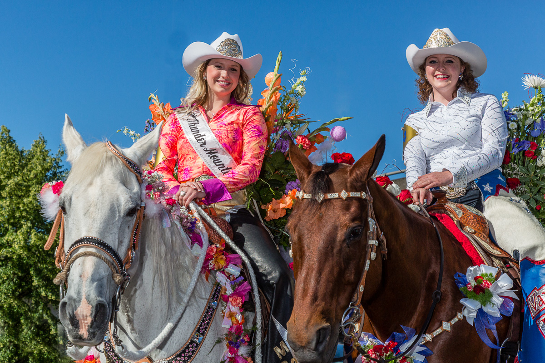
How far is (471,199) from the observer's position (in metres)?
4.16

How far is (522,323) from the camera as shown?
10.9 feet

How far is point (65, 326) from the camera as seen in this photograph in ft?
7.98

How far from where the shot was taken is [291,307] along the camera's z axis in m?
3.47

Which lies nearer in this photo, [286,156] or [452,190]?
[452,190]

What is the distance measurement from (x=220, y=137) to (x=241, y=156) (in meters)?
0.31

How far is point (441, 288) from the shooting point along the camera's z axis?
10.5 feet

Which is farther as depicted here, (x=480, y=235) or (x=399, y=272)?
(x=480, y=235)

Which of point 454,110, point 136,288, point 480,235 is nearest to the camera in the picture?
point 136,288

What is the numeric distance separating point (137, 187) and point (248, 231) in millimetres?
1282

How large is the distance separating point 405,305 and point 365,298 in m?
0.35

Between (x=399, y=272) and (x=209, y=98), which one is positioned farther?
(x=209, y=98)

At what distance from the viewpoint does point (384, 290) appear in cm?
301

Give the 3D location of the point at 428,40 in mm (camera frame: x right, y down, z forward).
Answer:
(1732, -1561, 4617)

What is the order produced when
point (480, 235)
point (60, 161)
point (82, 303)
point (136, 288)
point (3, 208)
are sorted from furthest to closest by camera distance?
point (60, 161), point (3, 208), point (480, 235), point (136, 288), point (82, 303)

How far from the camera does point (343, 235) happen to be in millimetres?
2535

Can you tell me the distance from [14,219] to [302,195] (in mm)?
21427

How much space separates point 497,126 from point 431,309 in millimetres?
2099

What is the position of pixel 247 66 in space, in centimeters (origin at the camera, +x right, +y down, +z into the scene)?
(-29, -133, 479)

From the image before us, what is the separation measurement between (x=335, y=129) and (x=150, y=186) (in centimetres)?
280

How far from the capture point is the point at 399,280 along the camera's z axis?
303 cm

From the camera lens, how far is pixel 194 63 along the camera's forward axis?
15.6 feet

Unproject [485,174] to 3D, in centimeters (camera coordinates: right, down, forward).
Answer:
(211, -7, 412)
